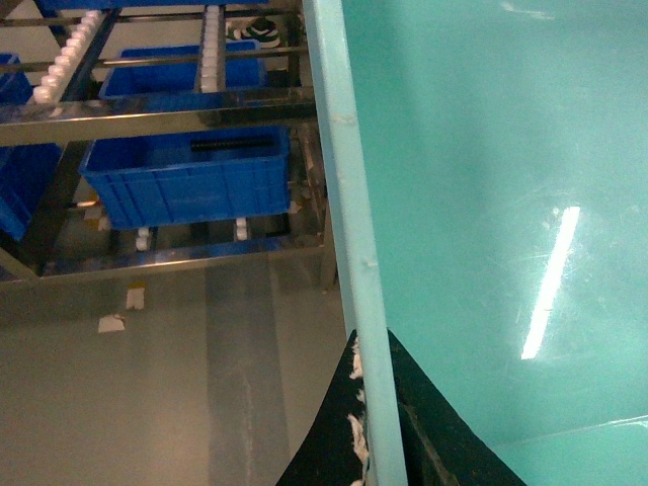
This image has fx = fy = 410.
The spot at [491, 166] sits 170 millimeters from the camera.
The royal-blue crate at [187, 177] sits 849 millimeters from the camera.
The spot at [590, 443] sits 159 millimeters from the camera.
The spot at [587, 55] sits 176 millimeters from the camera.
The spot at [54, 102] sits 543 millimeters from the camera.
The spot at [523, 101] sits 173 millimeters from the camera.
